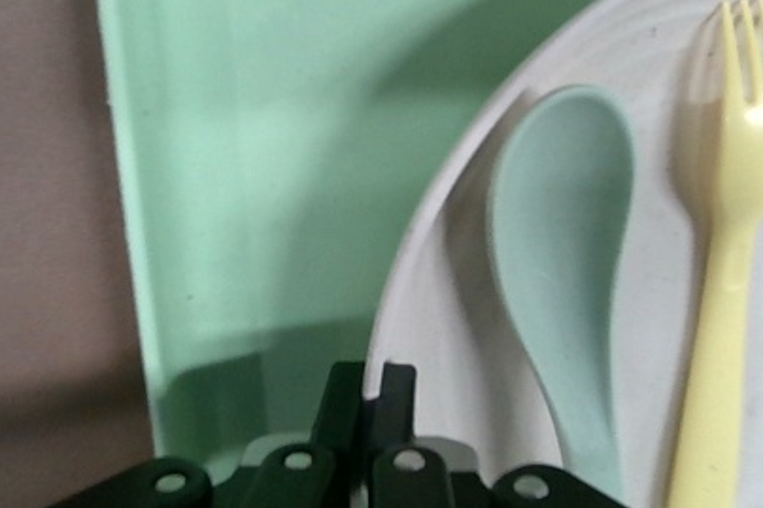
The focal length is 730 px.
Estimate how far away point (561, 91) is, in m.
0.155
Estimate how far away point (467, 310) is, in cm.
16.6
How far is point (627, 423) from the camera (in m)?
0.201
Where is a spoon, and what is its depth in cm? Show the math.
Location: (565, 165)
Edges: (551, 416), (563, 89)
Size in the image = sqrt((563 - 551)^2 + (416 - 89)^2) = 327 px
Actual size ≈ 7.2 cm
Depth = focal length * actual size / size in the image = 730 * 7.2 / 327 = 16.1 cm
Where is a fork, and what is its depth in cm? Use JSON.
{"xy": [762, 127], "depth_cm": 18.2}
